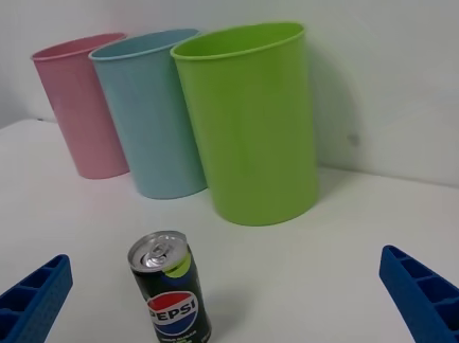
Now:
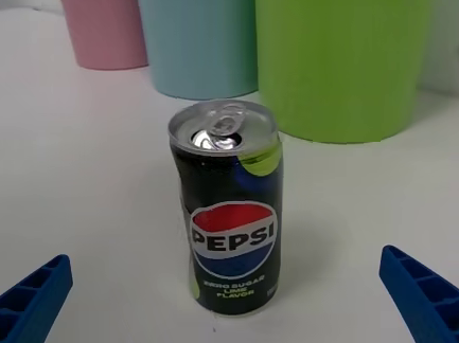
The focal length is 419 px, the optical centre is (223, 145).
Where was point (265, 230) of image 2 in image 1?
[189, 305]
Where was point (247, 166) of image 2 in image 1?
[169, 274]
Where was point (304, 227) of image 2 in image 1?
[232, 292]
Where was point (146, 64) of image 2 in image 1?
[128, 170]
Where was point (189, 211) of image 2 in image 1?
[145, 300]
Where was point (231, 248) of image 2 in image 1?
[171, 317]
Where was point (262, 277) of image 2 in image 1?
[194, 332]
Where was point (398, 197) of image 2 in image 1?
[295, 262]
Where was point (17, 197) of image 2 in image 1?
hidden
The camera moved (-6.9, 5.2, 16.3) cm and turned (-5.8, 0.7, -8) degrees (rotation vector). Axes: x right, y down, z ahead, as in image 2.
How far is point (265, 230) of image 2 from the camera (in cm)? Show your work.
Match in image 1: (189, 305)
Lens distortion: small
Without the rotation = (189, 305) rotated by (5.8, -0.7, 8) degrees = (167, 252)
Parallax in x = 167 − 265 = -98 px
Pixels from centre = 167 − 223 = -56 px
Depth = (focal length × move right − pixels from centre × move ahead) ÷ parallax = (419 × (-6.9) − (-56) × 16.3) ÷ (-98) = (-2891.1 − (-912.8)) ÷ (-98) = -1978.3 ÷ (-98) = 20.2 cm
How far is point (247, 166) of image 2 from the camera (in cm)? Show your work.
Match in image 1: (169, 274)
Lens distortion: small
Without the rotation = (169, 274) rotated by (5.8, -0.7, 8) degrees = (151, 220)
Parallax in x = 151 − 247 = -96 px
Pixels from centre = 151 − 223 = -72 px
Depth = (focal length × move right − pixels from centre × move ahead) ÷ parallax = (419 × (-6.9) − (-72) × 16.3) ÷ (-96) = (-2891.1 − (-1173.6)) ÷ (-96) = -1717.5 ÷ (-96) = 17.9 cm
